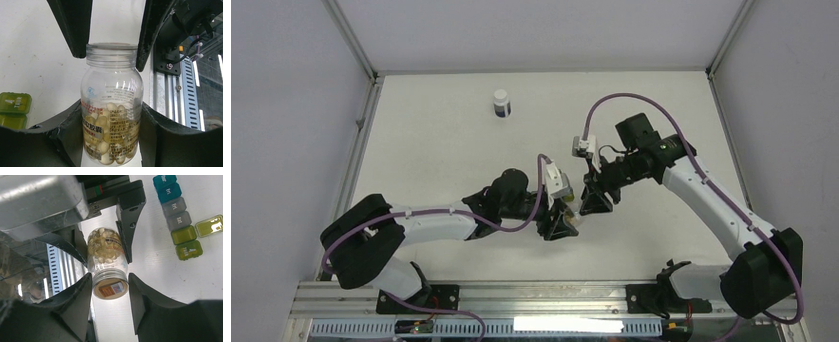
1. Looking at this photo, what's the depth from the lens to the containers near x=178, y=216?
9.9 inches.
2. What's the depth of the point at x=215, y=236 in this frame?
9.8 inches.
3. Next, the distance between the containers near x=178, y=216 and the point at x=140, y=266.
4.8 inches.
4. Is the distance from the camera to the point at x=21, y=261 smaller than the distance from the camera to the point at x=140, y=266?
No.
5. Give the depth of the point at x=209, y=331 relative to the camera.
1.2 inches.
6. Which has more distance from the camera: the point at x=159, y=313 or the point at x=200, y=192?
The point at x=200, y=192.
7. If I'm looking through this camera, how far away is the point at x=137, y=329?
3.8 inches.
